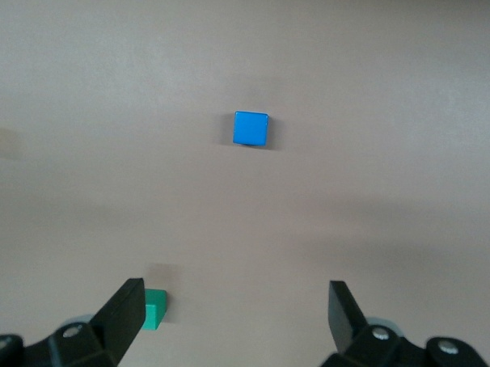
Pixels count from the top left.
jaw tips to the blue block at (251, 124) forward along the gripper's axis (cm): 33.2
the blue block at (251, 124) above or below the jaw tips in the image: above
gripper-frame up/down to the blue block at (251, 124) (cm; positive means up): 9.8
